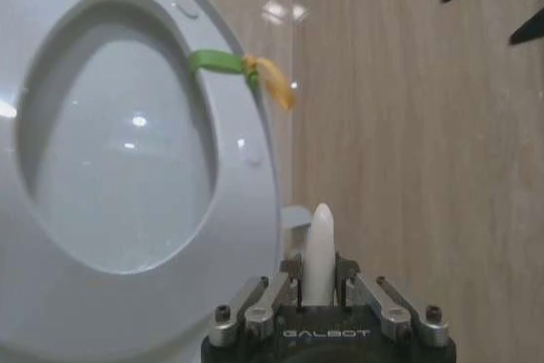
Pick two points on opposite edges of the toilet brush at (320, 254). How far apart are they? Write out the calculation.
Real span ≈ 1.9 cm
Edges: (304, 254), (335, 254)
Span in the image = 335 - 304 = 31 px
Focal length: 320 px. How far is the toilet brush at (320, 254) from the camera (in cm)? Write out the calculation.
Distance from the camera = focal length * real span / span in the image = 320 * 1.9 / 31 = 19.6 cm
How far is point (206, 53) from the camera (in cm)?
47.1
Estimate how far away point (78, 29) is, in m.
0.411
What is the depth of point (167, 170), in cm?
43.6
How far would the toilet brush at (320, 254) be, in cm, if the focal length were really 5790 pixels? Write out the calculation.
Distance from the camera = focal length * real span / span in the image = 5790 * 1.9 / 31 = 354.9 cm
